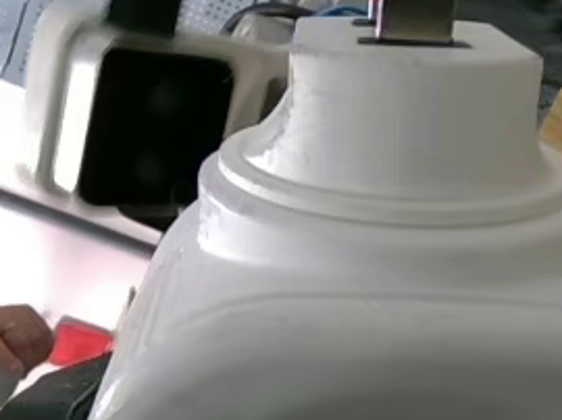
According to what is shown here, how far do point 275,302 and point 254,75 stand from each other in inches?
6.04

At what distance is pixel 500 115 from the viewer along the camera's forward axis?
6.7 centimetres

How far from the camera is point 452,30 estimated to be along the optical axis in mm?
74

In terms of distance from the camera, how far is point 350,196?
6.8 cm

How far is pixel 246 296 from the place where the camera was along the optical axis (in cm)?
6.6

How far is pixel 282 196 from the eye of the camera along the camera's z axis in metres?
0.070

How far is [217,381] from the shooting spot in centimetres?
6.2

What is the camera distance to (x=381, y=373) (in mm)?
61

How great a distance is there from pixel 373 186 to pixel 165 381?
0.91 inches

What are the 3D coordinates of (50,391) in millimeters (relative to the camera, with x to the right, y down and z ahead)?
(-23, 18, 80)

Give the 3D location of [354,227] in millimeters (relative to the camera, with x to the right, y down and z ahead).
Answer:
(6, 2, 66)

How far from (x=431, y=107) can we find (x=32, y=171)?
0.151 m

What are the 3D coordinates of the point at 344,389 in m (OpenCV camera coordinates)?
(0.005, 0.014, 0.061)

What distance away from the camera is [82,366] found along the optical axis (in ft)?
0.283

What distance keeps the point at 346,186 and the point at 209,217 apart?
15mm

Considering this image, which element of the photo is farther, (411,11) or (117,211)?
(117,211)

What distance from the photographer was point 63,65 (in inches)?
7.50

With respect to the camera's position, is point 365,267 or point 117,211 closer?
point 365,267

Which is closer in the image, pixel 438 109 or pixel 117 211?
pixel 438 109

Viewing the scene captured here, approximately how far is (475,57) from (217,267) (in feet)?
0.092
